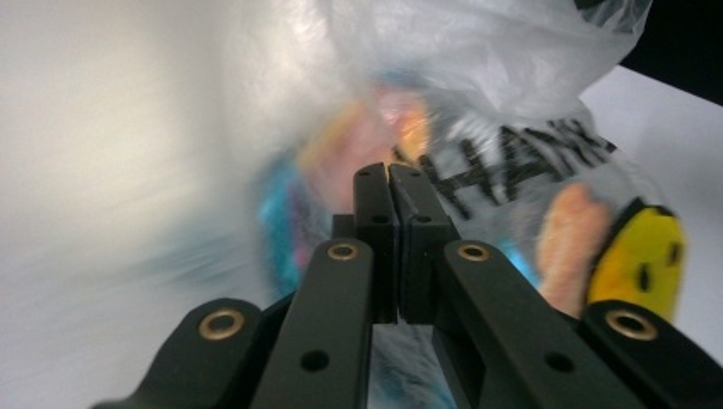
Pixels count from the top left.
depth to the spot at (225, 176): 25.8 centimetres
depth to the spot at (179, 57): 32.2 centimetres
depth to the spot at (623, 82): 35.7 centimetres
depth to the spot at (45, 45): 31.3 centimetres
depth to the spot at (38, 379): 18.4 centimetres
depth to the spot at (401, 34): 38.6 centimetres
